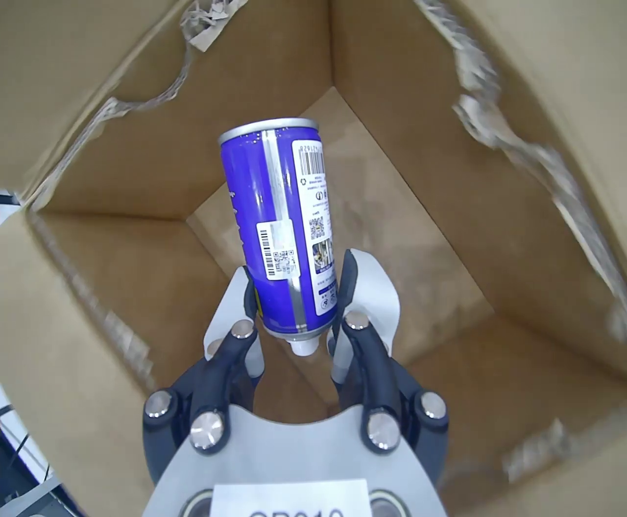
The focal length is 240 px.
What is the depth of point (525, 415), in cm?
13.8
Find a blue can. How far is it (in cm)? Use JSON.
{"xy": [273, 162], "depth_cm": 8.9}
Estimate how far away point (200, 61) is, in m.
0.137
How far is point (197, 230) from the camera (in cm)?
28.1
